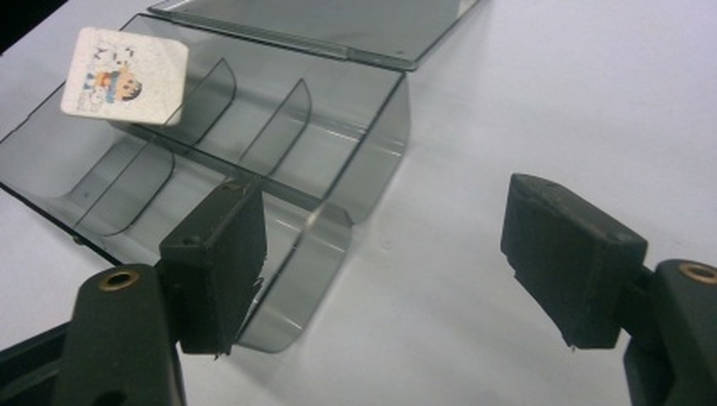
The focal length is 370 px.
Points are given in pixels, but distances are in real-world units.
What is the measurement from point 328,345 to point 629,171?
14.8 centimetres

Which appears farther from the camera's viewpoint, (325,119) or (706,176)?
(325,119)

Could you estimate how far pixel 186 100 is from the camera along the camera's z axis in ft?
0.658

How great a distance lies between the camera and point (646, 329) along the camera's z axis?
6.5 cm

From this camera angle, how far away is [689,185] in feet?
0.493

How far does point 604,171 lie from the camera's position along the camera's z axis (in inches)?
6.31

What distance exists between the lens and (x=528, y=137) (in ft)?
0.577

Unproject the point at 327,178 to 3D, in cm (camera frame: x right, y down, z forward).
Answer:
(-1.5, -1.2, 18.6)

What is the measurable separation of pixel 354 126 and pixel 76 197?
0.558 feet

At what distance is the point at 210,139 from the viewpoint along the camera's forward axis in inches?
8.50

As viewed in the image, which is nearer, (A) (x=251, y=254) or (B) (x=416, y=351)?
(A) (x=251, y=254)

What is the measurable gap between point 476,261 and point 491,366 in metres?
0.040

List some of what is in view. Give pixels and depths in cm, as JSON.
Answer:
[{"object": "card", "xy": [127, 75], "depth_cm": 20.1}, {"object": "box", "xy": [279, 159], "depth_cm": 19.8}]

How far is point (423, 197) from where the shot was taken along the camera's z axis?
0.172 meters

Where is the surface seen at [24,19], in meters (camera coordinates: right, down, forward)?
(-0.351, -0.193, 0.387)

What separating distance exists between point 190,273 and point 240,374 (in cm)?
10.1

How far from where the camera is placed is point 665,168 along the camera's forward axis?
0.155m

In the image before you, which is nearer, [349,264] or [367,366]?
[367,366]
